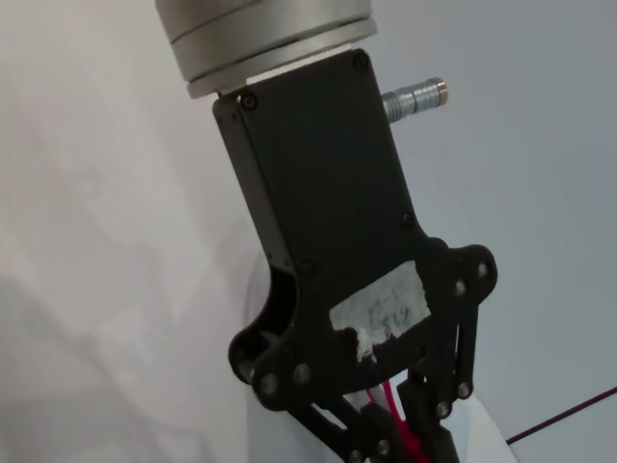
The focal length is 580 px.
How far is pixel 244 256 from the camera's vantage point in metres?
0.418

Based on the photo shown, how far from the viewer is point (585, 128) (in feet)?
1.358

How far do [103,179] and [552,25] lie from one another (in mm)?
335

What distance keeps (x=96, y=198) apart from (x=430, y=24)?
0.983 ft

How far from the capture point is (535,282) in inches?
17.50

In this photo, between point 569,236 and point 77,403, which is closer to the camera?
point 77,403

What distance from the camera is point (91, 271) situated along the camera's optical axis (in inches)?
13.58

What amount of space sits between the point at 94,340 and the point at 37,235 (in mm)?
71

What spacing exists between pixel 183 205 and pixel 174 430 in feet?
0.515

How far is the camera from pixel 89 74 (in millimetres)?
407

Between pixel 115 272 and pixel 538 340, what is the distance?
310mm

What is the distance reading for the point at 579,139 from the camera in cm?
41.7

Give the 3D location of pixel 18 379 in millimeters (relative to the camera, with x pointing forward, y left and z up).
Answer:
(290, 146, -72)

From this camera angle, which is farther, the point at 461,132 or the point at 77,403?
the point at 461,132

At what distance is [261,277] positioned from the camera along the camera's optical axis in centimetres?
41.6

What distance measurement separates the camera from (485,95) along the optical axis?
1.516 ft

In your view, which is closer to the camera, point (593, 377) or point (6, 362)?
point (6, 362)

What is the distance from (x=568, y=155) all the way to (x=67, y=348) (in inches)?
13.83

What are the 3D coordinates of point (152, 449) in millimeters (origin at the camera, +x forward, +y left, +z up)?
(308, 85, -113)

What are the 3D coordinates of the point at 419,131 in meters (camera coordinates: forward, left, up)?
(0.503, -0.090, 0.087)

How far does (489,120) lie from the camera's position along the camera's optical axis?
0.461 m
